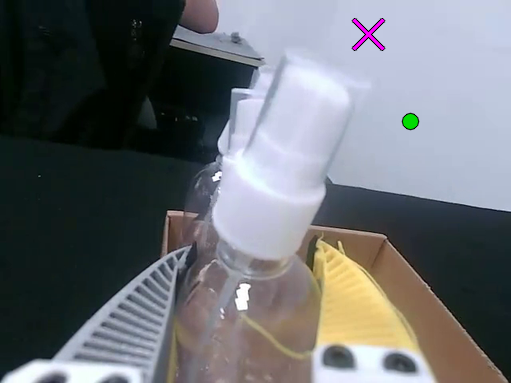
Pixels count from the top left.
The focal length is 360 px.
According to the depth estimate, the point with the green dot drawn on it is 94 cm from the camera.
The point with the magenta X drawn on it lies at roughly 113 cm from the camera.
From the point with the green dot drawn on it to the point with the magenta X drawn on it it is 36 cm.
